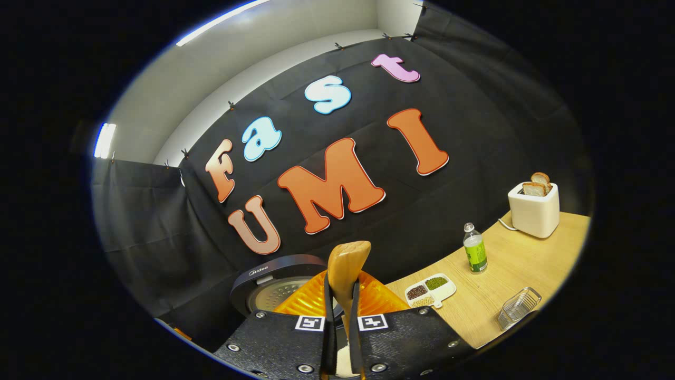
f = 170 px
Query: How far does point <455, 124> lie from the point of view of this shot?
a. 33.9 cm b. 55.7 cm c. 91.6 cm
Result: b. 55.7 cm
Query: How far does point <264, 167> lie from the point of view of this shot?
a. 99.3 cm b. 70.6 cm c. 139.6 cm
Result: b. 70.6 cm
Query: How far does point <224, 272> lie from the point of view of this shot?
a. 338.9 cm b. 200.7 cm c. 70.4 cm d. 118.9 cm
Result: c. 70.4 cm
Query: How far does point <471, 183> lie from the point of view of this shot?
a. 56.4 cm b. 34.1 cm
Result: a. 56.4 cm
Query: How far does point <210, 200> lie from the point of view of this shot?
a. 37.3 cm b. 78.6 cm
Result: b. 78.6 cm
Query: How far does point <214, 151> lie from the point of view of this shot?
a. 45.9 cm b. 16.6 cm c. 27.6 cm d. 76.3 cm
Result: d. 76.3 cm
